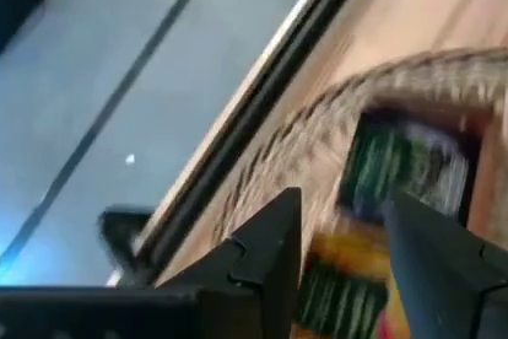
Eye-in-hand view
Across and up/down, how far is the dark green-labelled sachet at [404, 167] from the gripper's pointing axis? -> right by 41 mm, then down by 36 mm
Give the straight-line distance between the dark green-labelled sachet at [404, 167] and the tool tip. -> 124 mm
